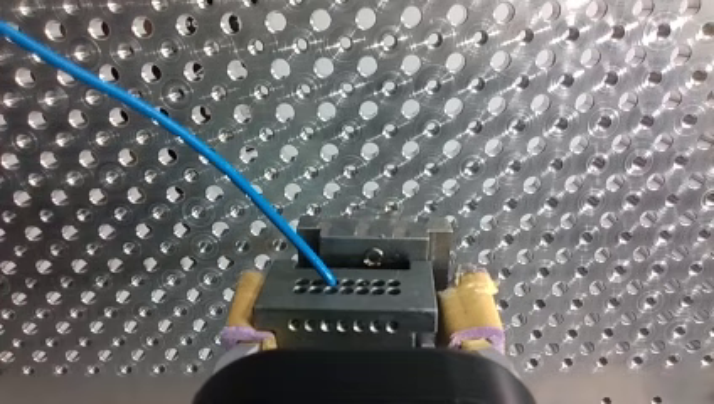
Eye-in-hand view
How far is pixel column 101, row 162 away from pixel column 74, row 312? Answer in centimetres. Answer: 9.7 centimetres
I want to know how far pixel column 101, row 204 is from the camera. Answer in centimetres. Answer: 27.2 centimetres
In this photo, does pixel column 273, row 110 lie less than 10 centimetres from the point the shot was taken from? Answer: no
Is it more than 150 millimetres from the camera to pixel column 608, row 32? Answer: yes
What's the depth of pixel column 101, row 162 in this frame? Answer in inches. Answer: 10.4 inches
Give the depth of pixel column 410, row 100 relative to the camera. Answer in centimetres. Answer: 25.0 centimetres
